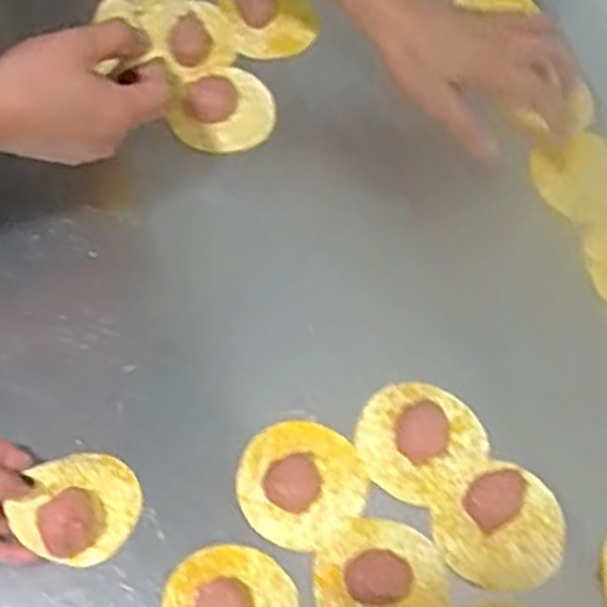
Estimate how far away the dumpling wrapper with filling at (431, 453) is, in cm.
55.1
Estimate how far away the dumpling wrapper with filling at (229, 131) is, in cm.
65.3
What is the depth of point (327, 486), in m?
0.522
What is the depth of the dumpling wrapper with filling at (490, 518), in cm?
52.9
